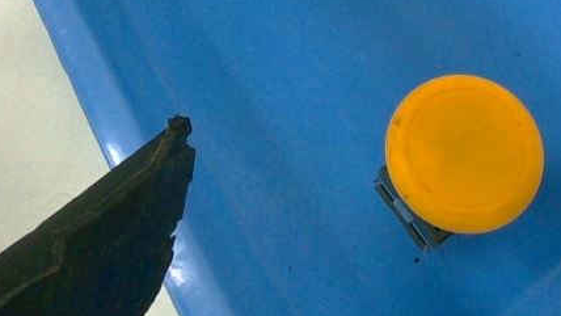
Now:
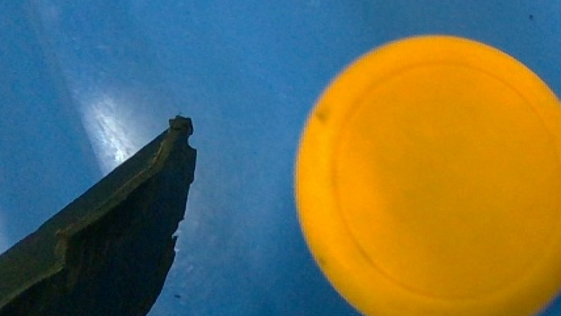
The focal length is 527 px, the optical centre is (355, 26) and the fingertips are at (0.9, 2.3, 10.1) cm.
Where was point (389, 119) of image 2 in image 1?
[433, 121]
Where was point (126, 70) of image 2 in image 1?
[233, 115]
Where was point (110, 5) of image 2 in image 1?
[214, 71]
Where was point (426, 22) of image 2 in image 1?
[444, 64]
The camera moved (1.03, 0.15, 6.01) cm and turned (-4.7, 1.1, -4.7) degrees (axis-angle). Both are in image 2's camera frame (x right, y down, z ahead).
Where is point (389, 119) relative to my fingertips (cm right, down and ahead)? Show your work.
Same point in image 1: (433, 121)
Lens distortion: small
Without the rotation = (433, 121) rotated by (4.7, -1.1, 4.7) degrees = (416, 82)
Disparity in y = 82 - 119 = -37 px
Pixels from centre = 82 - 26 = 56 px
Depth = (focal length · move down - pixels from centre · move ahead) / disparity = (527 · 0.15 - 56 · 6.01) / (-37) = (79.05 - 336.56) / (-37) = -257.51 / (-37) = 7.0 cm
Right of the camera = (x - centre x) · depth / focal length = (389 - 355) · 7.0 / 527 = 0.5 cm
Down from the camera = (y - centre y) · depth / focal length = (119 - 26) · 7.0 / 527 = 1.2 cm
From the fingertips = (right, down, depth) - fingertips = (0.5, 1.2, 7.0) - (0.9, 2.3, 10.1) = (-0.4, -1.1, -3.1) cm
Between the fingers? no
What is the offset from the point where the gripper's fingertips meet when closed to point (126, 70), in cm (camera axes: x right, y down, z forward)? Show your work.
Same point in image 1: (233, 115)
Lens distortion: small
Without the rotation = (233, 115) rotated by (4.7, -1.1, 4.7) degrees = (218, 61)
Disparity in x = 218 - 126 = 92 px
Pixels from centre = 218 - 355 = -137 px
Depth = (focal length · move right - pixels from centre · move ahead) / disparity = (527 · 1.03 - (-137) · 6.01) / 92 = (542.81 - (-823.37)) / 92 = 1366.18 / 92 = 14.8 cm
Right of the camera = (x - centre x) · depth / focal length = (126 - 355) · 14.8 / 527 = -6.4 cm
Down from the camera = (y - centre y) · depth / focal length = (70 - 26) · 14.8 / 527 = 1.2 cm
From the fingertips = (right, down, depth) - fingertips = (-6.4, 1.2, 14.8) - (0.9, 2.3, 10.1) = (-7.3, -1.1, 4.7) cm
Between the fingers? no
